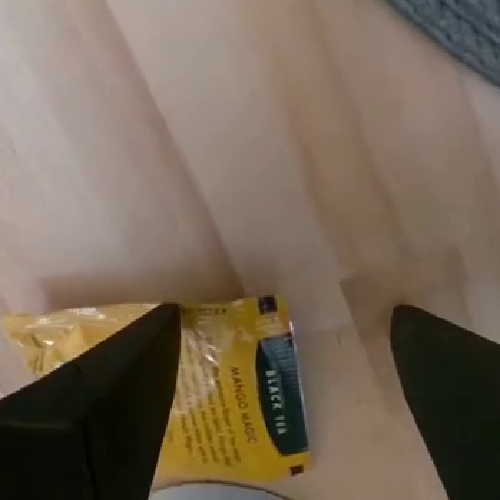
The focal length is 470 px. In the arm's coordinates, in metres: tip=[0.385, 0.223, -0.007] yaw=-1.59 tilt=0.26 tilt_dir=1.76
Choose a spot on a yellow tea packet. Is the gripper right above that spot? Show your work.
Yellow tea packet: pixel (217, 393)
Spot straight below the gripper: (290, 327)
Gap right in the image ~ -0.018 m
Gap up in the image ~ -0.020 m
Image right, in the arm's axes = (cos(yaw), sin(yaw)) = (cos(-1.59), sin(-1.59)) = (-0.019, -1.000)
Image up, in the arm's axes = (-sin(yaw), cos(yaw)) = (1.000, -0.019)
Move = gap right * image right + gap up * image up = -0.018 * (-0.019, -1.000) + (-0.020) * (1.000, -0.019) = (-0.020, 0.018) m
Target = tip + move = (0.385, 0.223) + (-0.020, 0.018) = (0.365, 0.241) m
Length of the move = sqrt((-0.020)**2 + 0.018**2) = 0.027 m
Lined up (within 0.02 m)? 0.027 >= 0.02, so no
